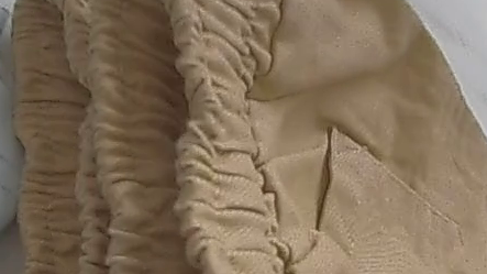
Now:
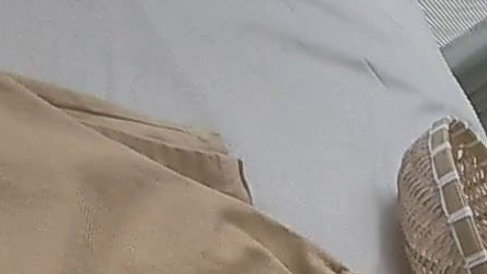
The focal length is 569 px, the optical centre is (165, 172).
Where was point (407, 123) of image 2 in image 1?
out of view
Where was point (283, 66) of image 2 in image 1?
[481, 120]
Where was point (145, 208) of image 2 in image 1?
[476, 251]
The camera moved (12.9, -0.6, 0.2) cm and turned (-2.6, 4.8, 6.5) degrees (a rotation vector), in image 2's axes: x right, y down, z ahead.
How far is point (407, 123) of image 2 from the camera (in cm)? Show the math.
Same point in image 1: out of view, so can't triangulate
Depth ≈ 67.4 cm
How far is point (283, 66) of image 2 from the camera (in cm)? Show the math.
Same point in image 1: (481, 120)
Lens distortion: too large to triangulate
Depth ≈ 47.5 cm
